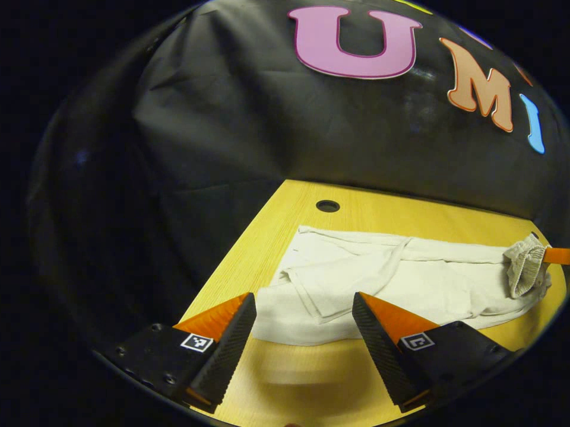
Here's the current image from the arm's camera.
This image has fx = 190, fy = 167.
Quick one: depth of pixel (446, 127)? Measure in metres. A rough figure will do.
0.18m
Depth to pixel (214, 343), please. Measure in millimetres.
65mm
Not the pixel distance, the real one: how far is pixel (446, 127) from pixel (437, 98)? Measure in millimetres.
57mm
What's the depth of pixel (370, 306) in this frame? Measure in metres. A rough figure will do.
0.10m
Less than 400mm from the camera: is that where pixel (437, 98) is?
yes
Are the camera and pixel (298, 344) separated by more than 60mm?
yes
